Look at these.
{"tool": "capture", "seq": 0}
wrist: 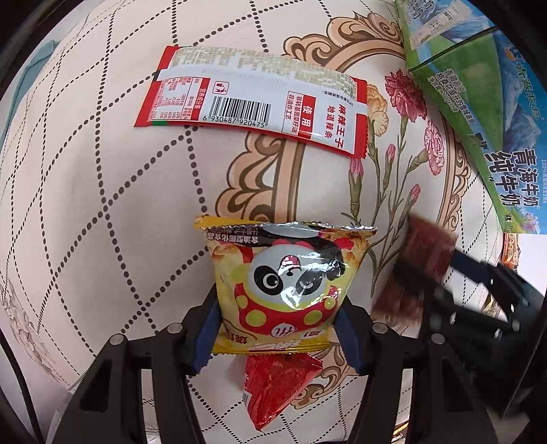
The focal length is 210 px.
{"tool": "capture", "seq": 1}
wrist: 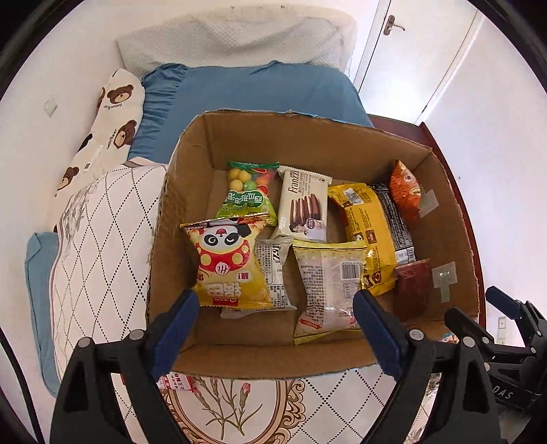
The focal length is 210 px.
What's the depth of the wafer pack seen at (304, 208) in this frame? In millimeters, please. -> 253
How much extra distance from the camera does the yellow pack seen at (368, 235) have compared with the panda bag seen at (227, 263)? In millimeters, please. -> 67
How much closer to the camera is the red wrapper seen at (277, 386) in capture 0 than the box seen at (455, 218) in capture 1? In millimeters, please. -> 95
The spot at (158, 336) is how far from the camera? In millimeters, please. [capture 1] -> 65
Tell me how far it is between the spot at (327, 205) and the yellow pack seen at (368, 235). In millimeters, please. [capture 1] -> 65
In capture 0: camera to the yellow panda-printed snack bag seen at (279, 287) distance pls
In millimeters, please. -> 85
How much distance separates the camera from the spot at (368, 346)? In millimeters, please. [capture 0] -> 67
